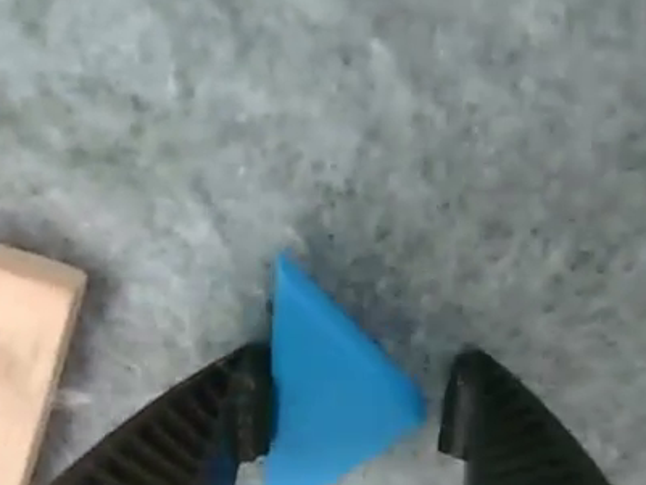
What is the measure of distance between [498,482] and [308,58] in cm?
6.1

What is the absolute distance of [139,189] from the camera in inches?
4.20

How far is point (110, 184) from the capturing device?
0.349ft

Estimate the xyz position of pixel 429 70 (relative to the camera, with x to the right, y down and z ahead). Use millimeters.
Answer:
(15, -24, 103)

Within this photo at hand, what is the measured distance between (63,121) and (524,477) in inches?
3.08

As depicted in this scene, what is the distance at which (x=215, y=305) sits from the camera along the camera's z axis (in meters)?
0.11

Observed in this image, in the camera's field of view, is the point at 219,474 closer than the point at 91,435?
Yes

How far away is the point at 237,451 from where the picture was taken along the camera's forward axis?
10.9 cm

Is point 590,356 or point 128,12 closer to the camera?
point 128,12

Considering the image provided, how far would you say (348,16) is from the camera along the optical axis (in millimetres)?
100

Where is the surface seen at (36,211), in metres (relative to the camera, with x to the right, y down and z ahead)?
(-0.042, -0.005, 0.107)

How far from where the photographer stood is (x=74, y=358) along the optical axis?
0.380 feet

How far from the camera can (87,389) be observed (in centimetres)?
11.8

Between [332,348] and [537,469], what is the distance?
0.03 meters

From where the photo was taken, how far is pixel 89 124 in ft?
0.34

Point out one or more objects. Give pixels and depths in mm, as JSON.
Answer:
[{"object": "small blue triangle", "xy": [331, 387], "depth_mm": 111}]

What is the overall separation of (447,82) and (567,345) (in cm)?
4.7
